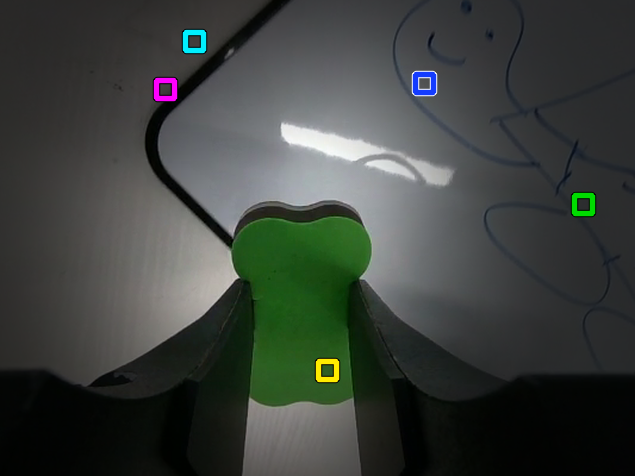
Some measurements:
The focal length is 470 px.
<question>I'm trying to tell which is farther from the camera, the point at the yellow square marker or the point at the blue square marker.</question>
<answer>point at the blue square marker</answer>
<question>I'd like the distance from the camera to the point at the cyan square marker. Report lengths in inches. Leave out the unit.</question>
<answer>8.1</answer>
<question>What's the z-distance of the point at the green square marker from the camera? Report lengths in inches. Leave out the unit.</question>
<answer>10.3</answer>
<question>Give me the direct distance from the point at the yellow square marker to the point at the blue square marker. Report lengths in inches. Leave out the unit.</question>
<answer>5.9</answer>
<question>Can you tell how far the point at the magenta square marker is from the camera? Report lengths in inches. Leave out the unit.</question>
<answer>8.3</answer>
